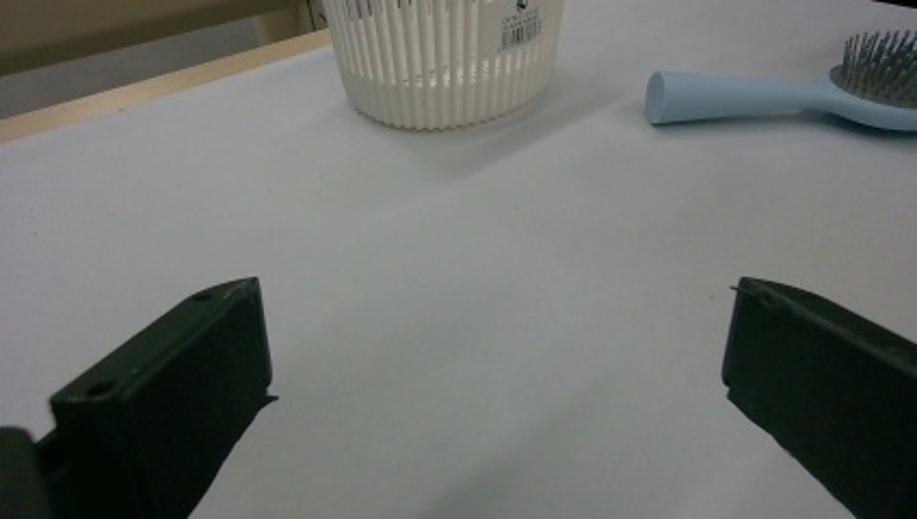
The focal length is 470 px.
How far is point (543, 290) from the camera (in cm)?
20.4
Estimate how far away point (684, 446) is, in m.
0.155
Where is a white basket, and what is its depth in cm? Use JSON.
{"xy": [444, 59], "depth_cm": 26.1}
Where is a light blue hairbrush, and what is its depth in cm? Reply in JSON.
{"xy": [864, 91], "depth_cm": 28.4}
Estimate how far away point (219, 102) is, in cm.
33.5
